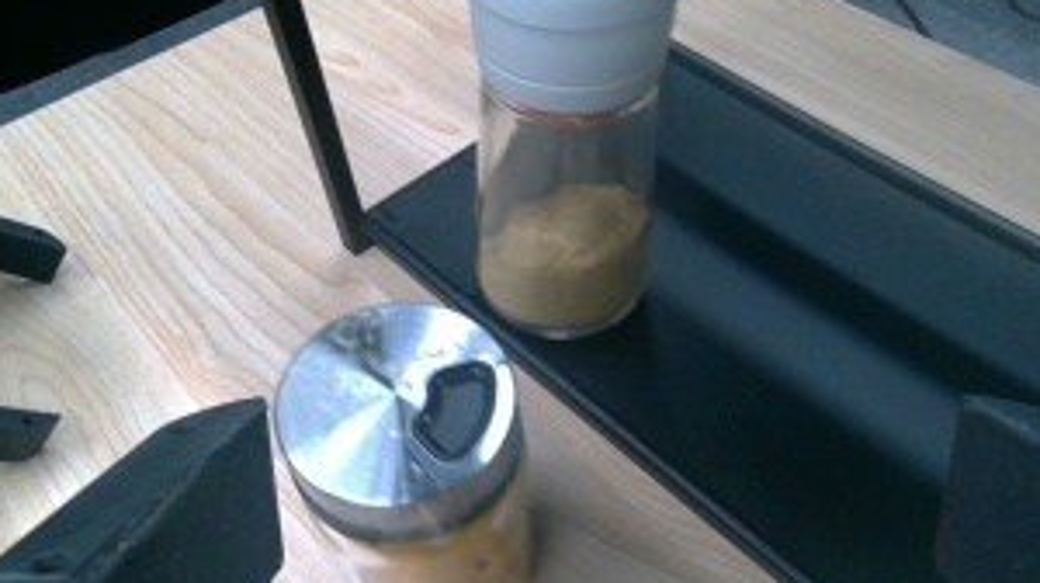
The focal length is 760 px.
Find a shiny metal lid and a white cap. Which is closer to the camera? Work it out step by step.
Shiny metal lid: pixel (407, 463), depth ≈ 15.2 cm
White cap: pixel (577, 32), depth ≈ 18.4 cm
Depths: 15.2 < 18.4
Answer: shiny metal lid
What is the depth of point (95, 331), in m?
0.299
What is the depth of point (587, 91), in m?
0.198
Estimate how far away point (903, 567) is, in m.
0.234
